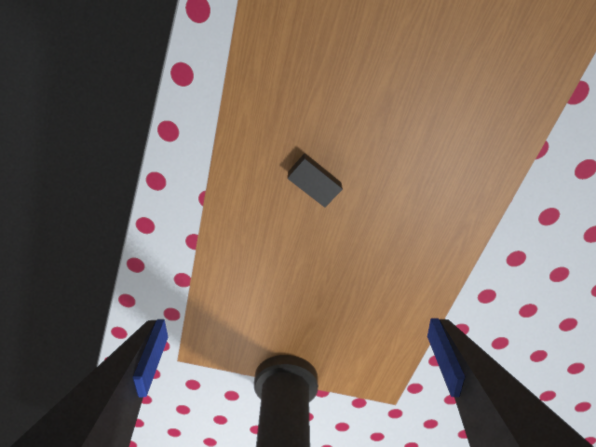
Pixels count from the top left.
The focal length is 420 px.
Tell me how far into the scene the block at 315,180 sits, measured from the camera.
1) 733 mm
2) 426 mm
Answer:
2
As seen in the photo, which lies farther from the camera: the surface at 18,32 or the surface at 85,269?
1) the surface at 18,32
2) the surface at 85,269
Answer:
2
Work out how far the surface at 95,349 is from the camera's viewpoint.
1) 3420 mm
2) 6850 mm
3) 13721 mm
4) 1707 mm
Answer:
4
